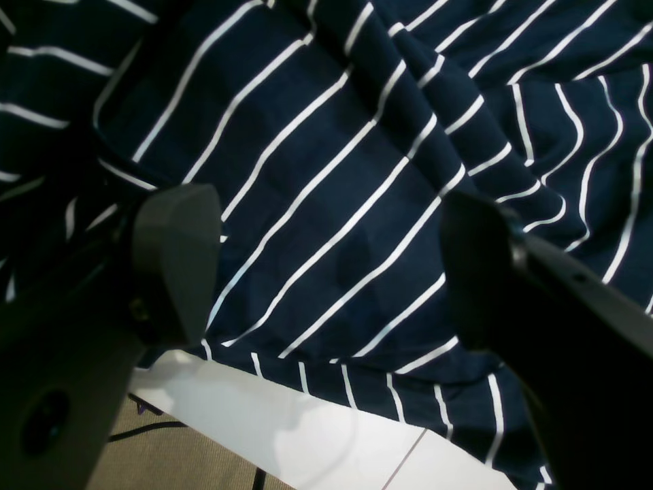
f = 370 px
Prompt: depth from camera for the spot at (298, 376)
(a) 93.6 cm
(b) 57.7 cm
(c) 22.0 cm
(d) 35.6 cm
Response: c

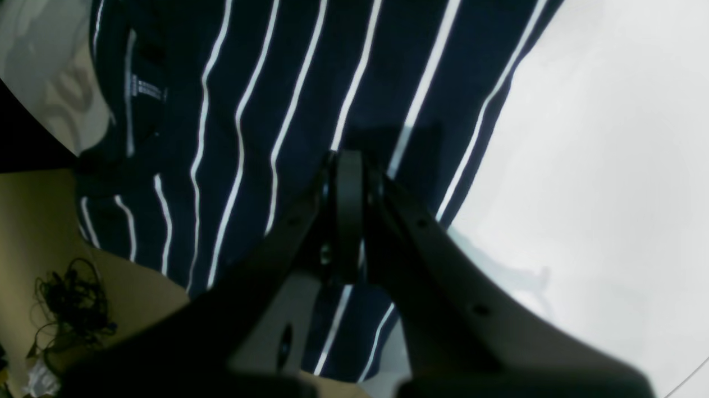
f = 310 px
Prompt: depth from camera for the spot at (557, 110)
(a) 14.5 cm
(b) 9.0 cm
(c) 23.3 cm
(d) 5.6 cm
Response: a

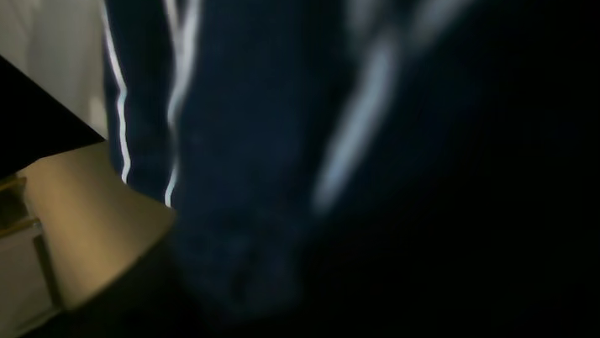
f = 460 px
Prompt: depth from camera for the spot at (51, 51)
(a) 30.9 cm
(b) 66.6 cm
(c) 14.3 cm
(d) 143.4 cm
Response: a

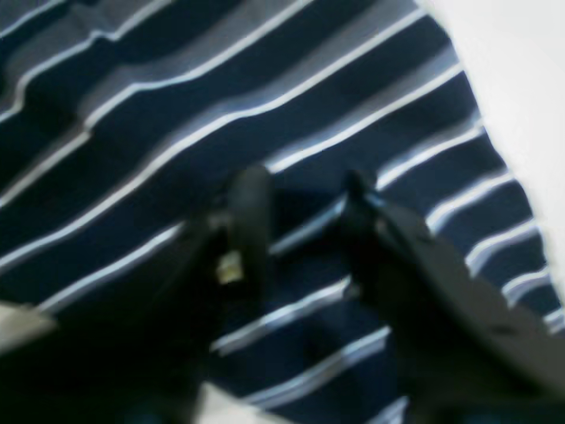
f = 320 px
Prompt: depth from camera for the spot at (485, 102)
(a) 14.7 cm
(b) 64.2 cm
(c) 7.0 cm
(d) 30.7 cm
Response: a

